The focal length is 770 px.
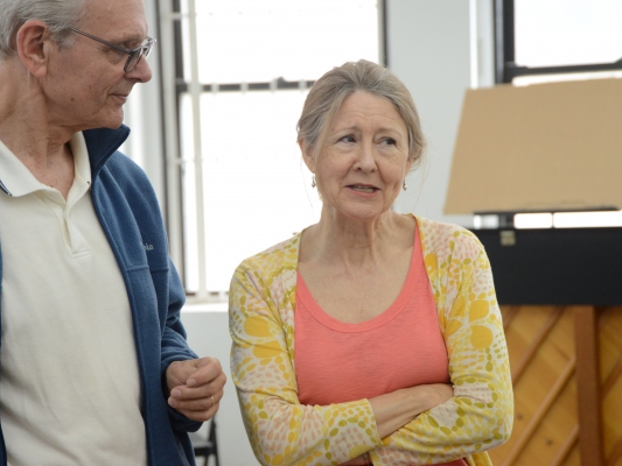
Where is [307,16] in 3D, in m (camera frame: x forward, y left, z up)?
(4.55, 0.02, 1.27)

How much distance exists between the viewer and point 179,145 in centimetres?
482

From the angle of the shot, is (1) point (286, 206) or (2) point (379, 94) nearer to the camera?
(2) point (379, 94)

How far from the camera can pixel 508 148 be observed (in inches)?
131

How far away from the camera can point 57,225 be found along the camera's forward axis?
53.9 inches

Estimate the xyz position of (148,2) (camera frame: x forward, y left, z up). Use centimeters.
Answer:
(466, 97, 138)

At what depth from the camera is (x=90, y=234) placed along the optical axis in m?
1.43

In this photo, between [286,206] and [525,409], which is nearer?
[525,409]

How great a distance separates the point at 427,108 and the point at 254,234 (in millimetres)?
1300

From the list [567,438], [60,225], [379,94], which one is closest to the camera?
[60,225]

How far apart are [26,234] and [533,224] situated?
127 inches

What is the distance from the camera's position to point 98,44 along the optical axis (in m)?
1.35

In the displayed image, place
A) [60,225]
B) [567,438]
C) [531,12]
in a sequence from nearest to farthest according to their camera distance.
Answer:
[60,225] → [567,438] → [531,12]

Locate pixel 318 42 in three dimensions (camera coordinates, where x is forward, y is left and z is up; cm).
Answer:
(456, -4, 112)

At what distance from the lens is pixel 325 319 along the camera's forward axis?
5.16 feet

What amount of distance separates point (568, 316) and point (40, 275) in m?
1.94

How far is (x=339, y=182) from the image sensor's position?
1596 millimetres

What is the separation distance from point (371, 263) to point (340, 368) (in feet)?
0.80

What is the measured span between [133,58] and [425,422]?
86cm

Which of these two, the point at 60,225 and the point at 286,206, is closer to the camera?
the point at 60,225

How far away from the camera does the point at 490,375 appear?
1495 mm

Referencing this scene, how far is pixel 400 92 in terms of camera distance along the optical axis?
5.36 feet

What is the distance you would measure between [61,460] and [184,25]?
384 centimetres
